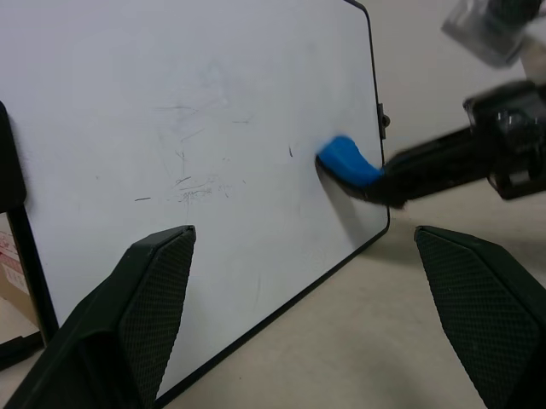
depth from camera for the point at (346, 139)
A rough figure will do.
Around 0.23 m
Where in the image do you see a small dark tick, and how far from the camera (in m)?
(290, 152), 0.20 m
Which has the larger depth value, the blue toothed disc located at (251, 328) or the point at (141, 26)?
No blue toothed disc visible
